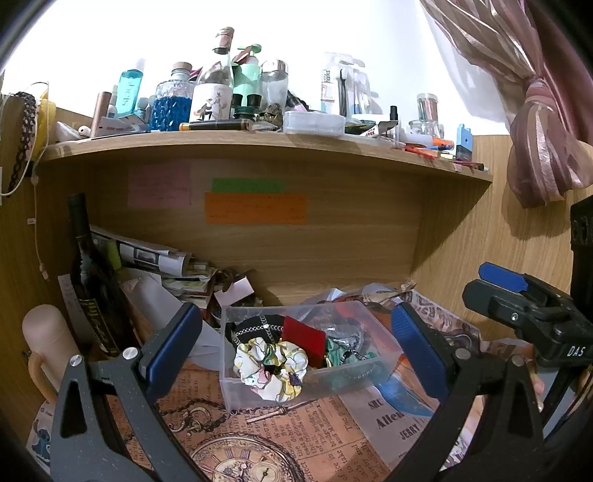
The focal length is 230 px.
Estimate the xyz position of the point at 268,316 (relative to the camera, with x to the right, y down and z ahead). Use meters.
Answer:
(-0.041, 0.112, 0.326)

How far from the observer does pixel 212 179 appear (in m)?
0.412

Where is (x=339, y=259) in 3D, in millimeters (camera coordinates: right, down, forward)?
(99, 43, 523)

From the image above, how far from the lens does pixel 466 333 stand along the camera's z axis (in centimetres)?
36.6

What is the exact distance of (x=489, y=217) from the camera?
328 millimetres

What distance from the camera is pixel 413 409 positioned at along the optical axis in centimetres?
22.8

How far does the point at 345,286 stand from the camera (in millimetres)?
547

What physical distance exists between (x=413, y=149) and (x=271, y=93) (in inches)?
8.88

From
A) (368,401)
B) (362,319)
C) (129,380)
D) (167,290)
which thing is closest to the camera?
(129,380)

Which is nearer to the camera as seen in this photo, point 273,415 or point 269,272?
point 273,415

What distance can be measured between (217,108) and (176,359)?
25.4cm

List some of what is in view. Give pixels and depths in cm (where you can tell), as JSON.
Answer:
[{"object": "pink cup", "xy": [48, 341]}, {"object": "dark wine bottle", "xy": [92, 282]}, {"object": "red box", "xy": [302, 334], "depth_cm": 30.5}, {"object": "white floral scrunchie", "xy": [272, 367], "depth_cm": 23.2}, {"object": "shelf", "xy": [259, 144], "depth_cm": 21.9}, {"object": "clear plastic box", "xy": [241, 394]}]

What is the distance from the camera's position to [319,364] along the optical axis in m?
0.283

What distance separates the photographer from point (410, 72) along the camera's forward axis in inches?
15.95

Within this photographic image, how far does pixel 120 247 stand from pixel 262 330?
0.835 feet

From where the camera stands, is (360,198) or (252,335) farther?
(360,198)

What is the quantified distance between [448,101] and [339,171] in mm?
360

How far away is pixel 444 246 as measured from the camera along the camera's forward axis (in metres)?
0.456
